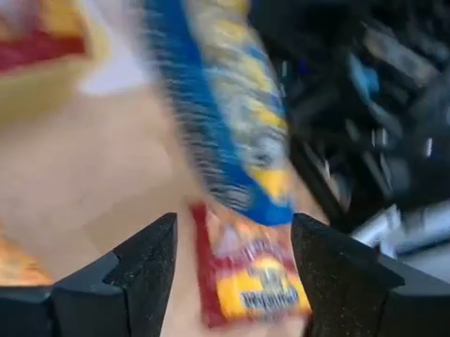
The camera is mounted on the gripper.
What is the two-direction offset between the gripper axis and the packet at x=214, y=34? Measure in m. Left by 0.006 meters; up by 0.067 meters.
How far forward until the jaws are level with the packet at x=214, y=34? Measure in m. Roughly 0.054 meters.
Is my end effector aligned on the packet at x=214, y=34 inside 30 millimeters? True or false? False.
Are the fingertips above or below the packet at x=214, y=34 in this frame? Below.
